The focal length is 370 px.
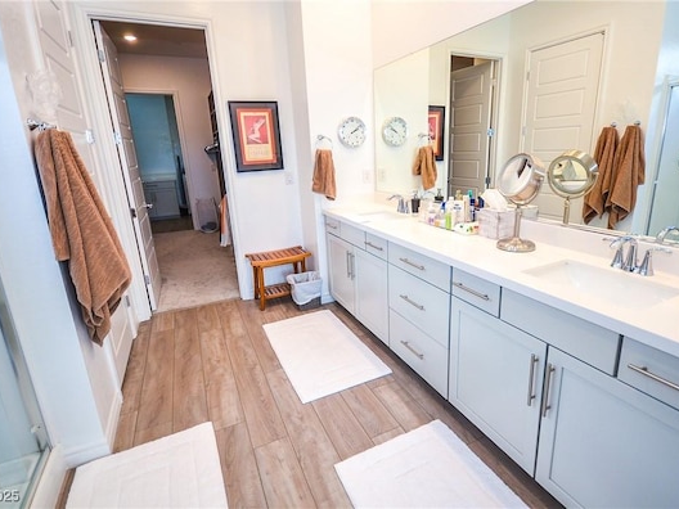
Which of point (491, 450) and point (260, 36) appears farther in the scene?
point (260, 36)

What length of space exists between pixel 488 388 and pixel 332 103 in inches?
96.3

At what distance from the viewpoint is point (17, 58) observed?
1.46 metres

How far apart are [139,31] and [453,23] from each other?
3738 millimetres

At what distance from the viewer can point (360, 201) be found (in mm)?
3320

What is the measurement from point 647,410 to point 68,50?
3410 millimetres

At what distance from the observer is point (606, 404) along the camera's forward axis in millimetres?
1095

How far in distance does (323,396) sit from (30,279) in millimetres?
1463

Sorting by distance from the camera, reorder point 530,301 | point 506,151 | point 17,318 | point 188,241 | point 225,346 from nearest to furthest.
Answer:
1. point 530,301
2. point 17,318
3. point 506,151
4. point 225,346
5. point 188,241

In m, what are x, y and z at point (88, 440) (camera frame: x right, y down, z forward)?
(-1.16, 0.86, 1.79)

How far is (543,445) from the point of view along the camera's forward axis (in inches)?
52.7

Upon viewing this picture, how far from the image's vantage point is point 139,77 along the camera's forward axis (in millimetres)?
5559

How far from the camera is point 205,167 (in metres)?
6.51

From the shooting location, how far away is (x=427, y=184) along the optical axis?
109 inches

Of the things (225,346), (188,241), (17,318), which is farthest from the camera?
(188,241)

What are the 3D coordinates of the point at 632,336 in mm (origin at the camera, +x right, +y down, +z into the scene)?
(813, 227, 971)

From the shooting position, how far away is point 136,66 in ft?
18.1

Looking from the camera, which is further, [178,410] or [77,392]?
[178,410]

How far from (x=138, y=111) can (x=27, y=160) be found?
22.1 ft

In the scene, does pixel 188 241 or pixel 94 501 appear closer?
pixel 94 501

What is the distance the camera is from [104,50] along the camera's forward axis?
2907 millimetres

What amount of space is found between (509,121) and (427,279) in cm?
99

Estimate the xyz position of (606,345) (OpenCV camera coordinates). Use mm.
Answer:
(808, 274, 1063)
